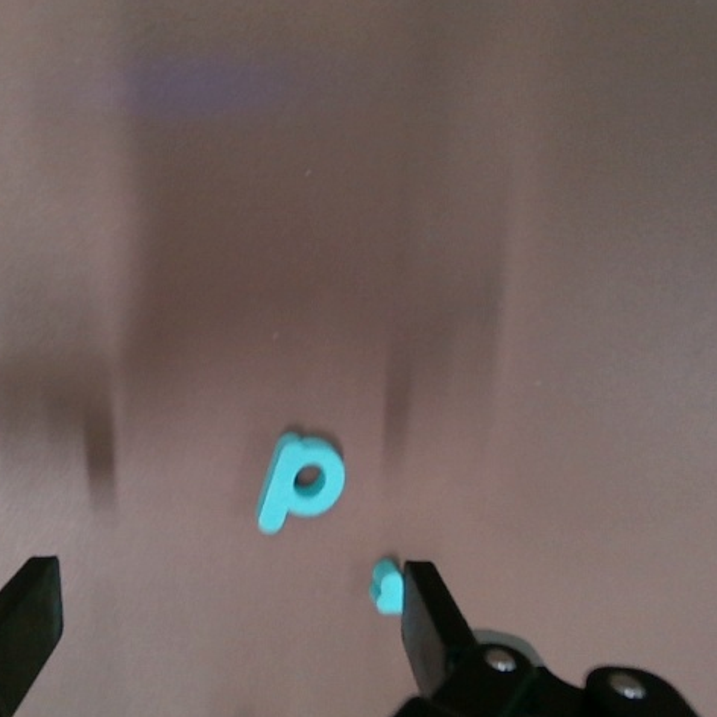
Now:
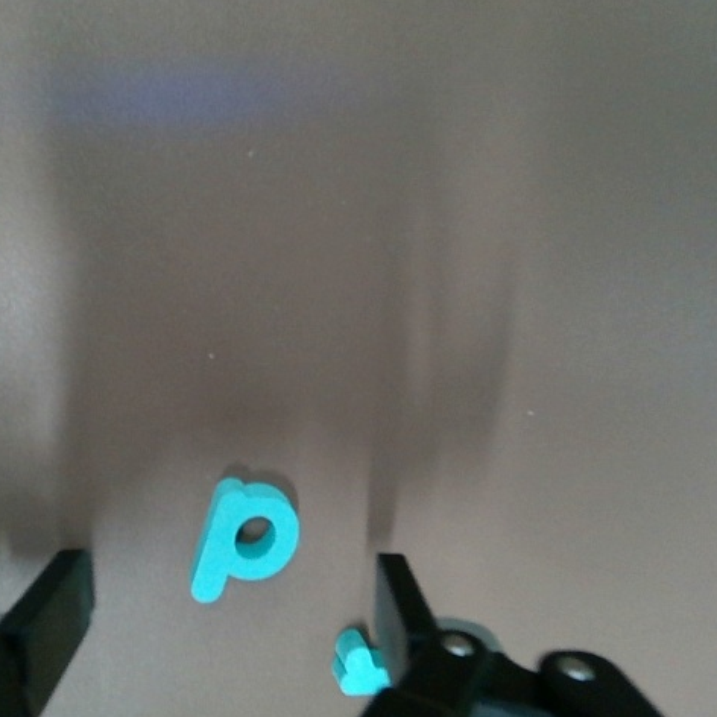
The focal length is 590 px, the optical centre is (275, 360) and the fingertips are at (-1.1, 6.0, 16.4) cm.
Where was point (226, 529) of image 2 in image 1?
[286, 473]
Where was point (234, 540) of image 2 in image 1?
[293, 482]
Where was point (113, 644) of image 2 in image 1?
[191, 565]
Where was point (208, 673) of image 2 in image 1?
[270, 591]
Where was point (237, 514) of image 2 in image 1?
[295, 461]
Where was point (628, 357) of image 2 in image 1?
[623, 335]
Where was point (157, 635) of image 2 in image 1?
[228, 559]
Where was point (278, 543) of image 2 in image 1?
[327, 486]
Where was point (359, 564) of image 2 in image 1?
[391, 505]
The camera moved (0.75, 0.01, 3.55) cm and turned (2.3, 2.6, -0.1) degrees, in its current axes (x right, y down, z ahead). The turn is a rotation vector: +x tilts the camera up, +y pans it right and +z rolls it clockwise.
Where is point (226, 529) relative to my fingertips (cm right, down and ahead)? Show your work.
Same point in image 1: (286, 473)
Lens distortion: small
With the camera's turn undone = (286, 473) rotated by (-2.3, -2.6, 0.1) degrees = (259, 498)
Shift in x = 259 - 226 = 33 px
Pixels from centre = 259 - 275 = -16 px
Depth = (focal length * move right - pixels from centre * move ahead) / shift = (590 * 0.75 - (-16) * 3.55) / 33 = (442.5 - (-56.8)) / 33 = 499.3 / 33 = 15.1 cm
Right of the camera = (x - centre x) * depth / focal length = (226 - 275) * 15.1 / 590 = -1.3 cm
Down from the camera = (y - centre y) * depth / focal length = (529 - 360) * 15.1 / 590 = 4.3 cm
Offset = (right, down, depth) - fingertips = (-1.3, 4.3, 15.1) - (-1.1, 6.0, 16.4) = (-0.2, -1.7, -1.3) cm
Between the fingers? maybe
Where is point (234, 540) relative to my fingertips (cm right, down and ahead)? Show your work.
Same point in image 1: (293, 482)
Lens distortion: small
With the camera's turn undone = (293, 482) rotated by (-2.3, -2.6, 0.1) degrees = (266, 507)
Shift in y = 507 - 540 = -33 px
Pixels from centre = 507 - 360 = 147 px
Depth = (focal length * move down - pixels from centre * move ahead) / shift = (590 * 0.01 - 147 * 3.55) / (-33) = (5.9 - 521.85) / (-33) = -515.95 / (-33) = 15.6 cm
Right of the camera = (x - centre x) * depth / focal length = (234 - 275) * 15.6 / 590 = -1.1 cm
Down from the camera = (y - centre y) * depth / focal length = (540 - 360) * 15.6 / 590 = 4.8 cm
Offset = (right, down, depth) - fingertips = (-1.1, 4.8, 15.6) - (-1.1, 6.0, 16.4) = (0.0, -1.2, -0.8) cm
Between the fingers? maybe
